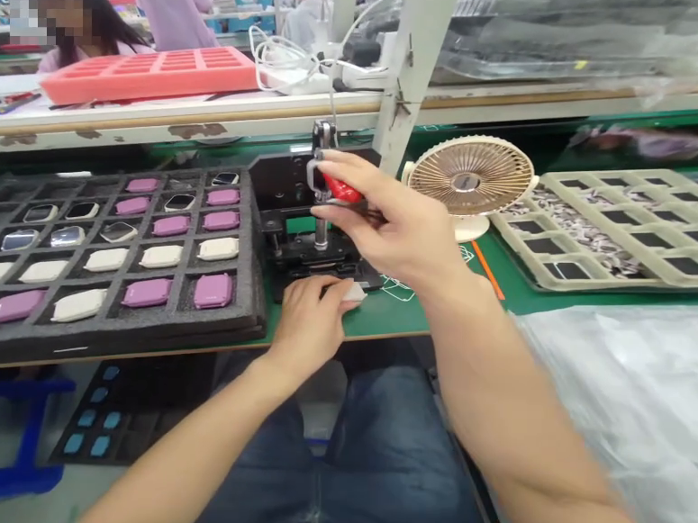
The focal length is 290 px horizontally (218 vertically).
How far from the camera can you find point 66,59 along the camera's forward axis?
58.5 centimetres

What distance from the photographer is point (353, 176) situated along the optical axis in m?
0.206

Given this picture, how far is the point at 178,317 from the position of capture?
0.256m

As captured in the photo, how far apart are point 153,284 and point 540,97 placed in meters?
0.618

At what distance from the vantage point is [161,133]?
0.343 metres

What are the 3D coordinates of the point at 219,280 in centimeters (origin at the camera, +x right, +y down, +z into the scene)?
(-14.2, 2.8, 29.5)

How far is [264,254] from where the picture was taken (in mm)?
396

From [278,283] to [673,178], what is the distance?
740 mm

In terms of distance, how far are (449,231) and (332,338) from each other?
205mm

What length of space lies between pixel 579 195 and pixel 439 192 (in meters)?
0.255

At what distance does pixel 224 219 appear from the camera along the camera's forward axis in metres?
0.366

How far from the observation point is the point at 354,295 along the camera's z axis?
1.302 feet

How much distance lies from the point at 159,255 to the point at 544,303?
51.7cm

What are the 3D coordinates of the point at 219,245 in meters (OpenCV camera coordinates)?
(-0.162, -0.026, 0.331)

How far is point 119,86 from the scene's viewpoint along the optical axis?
318 mm

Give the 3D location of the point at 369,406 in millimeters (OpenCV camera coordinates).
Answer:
(26, 321, 552)

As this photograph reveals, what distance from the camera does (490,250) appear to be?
52.6cm
